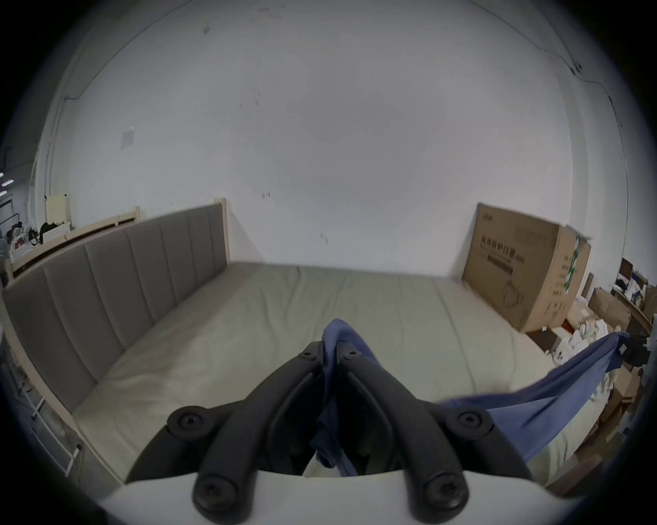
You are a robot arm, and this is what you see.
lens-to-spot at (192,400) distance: 30.4 cm.
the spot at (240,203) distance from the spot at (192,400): 99.2 cm.
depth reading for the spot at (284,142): 89.2 cm.
